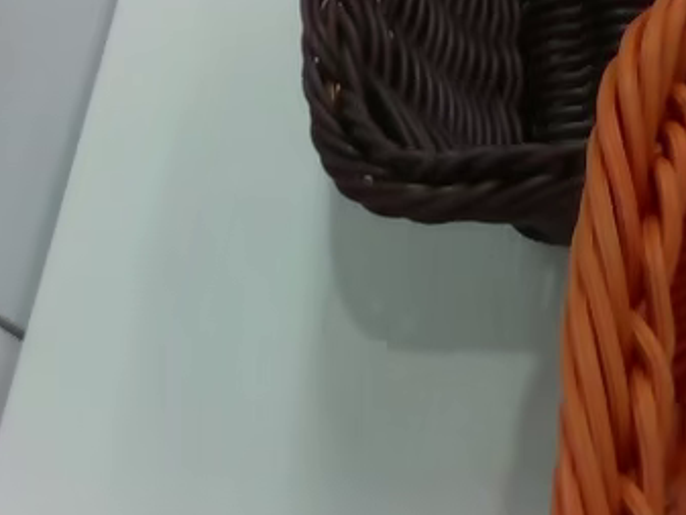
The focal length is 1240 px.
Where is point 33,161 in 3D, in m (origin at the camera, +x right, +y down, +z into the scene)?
(-0.135, -0.042, 0.535)

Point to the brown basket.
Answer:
(422, 60)

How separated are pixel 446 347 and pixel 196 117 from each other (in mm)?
165

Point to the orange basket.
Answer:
[623, 326]

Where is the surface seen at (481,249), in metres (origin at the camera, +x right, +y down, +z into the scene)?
(0.049, -0.003, 0.446)

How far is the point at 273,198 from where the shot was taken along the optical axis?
49.3 centimetres

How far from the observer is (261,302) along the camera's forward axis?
1.545 ft

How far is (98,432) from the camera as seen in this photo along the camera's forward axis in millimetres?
470

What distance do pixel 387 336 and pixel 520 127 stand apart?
3.53 inches

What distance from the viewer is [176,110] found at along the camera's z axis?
0.536 m

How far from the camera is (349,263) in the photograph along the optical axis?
18.28 inches

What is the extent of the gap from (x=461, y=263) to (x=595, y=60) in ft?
0.298

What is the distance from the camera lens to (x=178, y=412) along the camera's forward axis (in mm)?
463

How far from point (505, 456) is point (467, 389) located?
0.091ft

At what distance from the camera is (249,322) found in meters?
0.469

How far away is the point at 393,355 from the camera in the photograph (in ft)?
1.441
